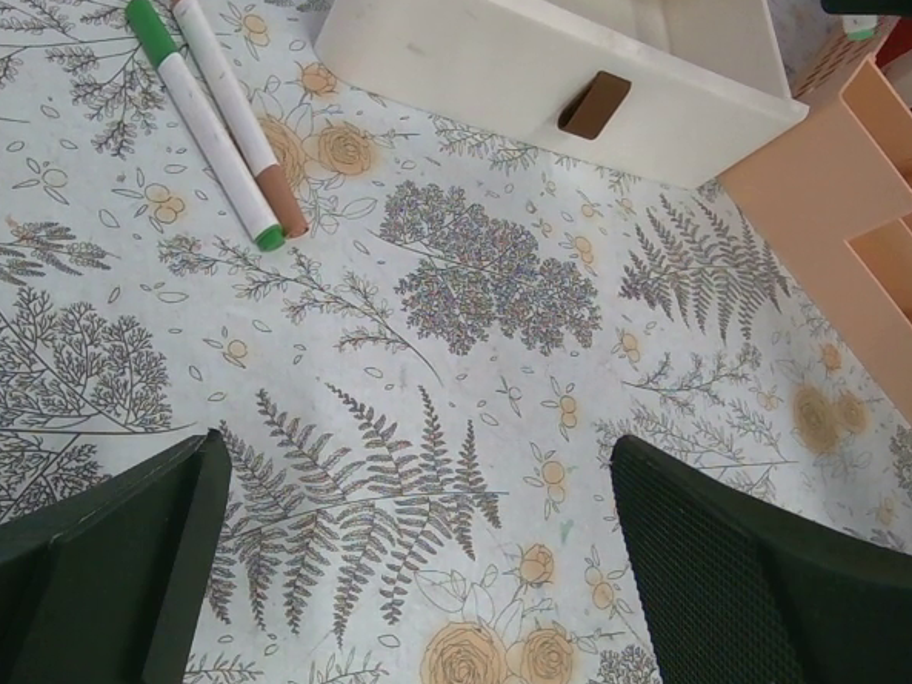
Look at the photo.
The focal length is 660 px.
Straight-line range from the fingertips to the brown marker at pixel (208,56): 22.2 centimeters.
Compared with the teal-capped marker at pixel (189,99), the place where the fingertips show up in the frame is lower.
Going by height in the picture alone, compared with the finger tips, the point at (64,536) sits lower.
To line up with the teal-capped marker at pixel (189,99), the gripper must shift left.
